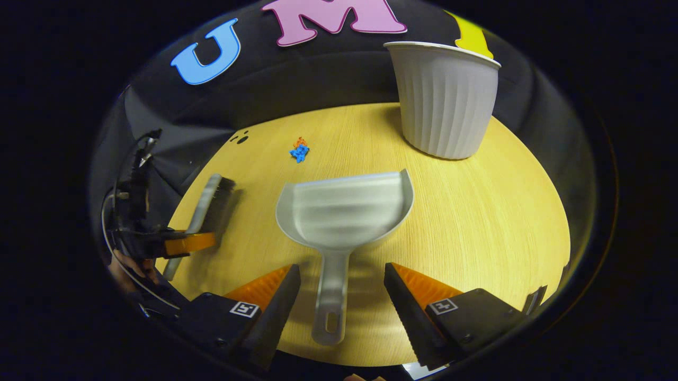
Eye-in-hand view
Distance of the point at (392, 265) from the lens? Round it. Roughly 0.14 meters.
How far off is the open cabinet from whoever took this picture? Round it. The camera can't see the open cabinet from here.
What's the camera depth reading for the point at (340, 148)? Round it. Estimated at 0.37 meters.
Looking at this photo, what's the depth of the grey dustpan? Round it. Looks like 0.26 meters.
